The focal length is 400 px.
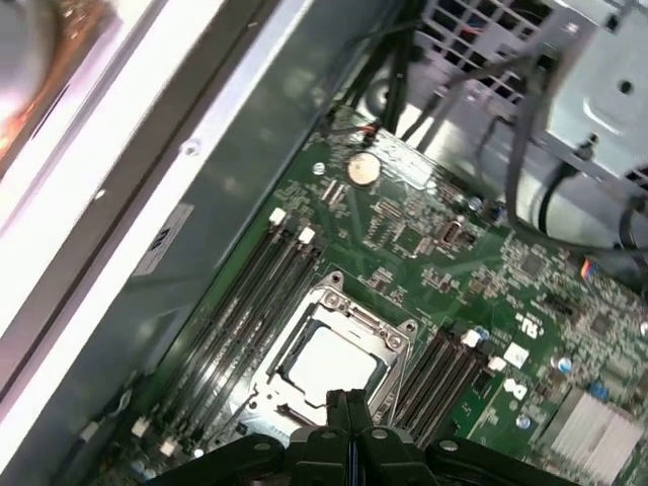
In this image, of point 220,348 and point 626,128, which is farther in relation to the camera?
point 220,348

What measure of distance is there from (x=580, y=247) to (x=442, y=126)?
0.384 feet

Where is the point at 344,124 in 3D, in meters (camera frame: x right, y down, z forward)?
(0.014, -0.080, 0.257)

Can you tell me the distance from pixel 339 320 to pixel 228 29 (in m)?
0.18

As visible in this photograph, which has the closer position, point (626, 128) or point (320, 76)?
point (626, 128)

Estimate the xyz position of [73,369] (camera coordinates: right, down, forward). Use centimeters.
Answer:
(-6.6, 3.2, 10.6)

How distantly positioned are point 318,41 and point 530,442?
26.6 centimetres

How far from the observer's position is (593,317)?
10.10 inches

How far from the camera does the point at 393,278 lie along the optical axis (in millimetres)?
256

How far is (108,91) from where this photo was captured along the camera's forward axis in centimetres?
27.7

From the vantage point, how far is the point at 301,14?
4.09 inches

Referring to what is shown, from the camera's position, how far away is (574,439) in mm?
244

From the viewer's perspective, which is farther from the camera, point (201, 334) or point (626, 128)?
point (201, 334)

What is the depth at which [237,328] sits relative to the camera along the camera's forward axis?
9.94 inches

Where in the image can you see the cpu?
(326, 361)

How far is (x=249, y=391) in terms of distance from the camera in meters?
0.25

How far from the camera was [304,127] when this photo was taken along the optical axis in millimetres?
243

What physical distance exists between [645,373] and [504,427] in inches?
3.85
